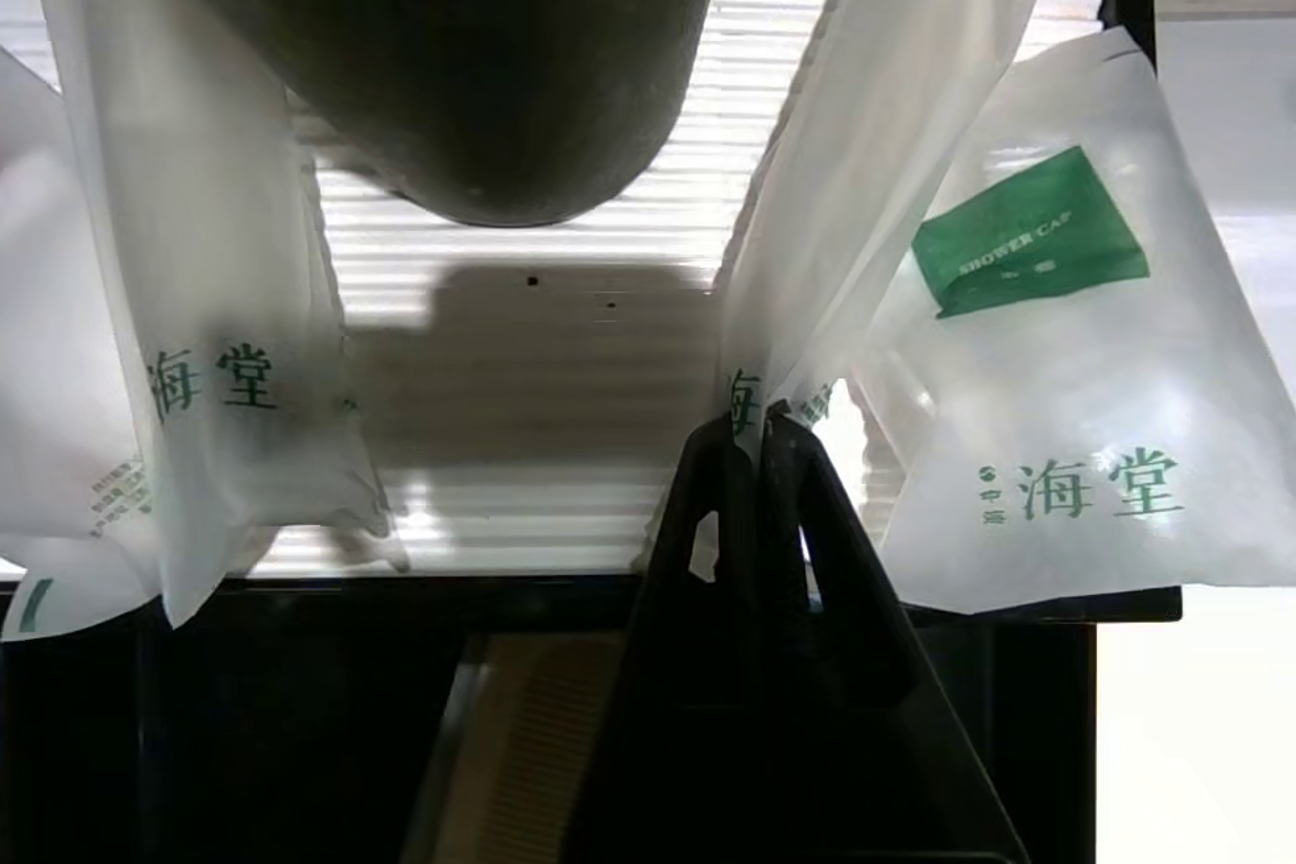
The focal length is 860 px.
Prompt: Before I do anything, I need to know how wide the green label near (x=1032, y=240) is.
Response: 21 millimetres.

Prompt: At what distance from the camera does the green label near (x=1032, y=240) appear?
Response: 136 millimetres.

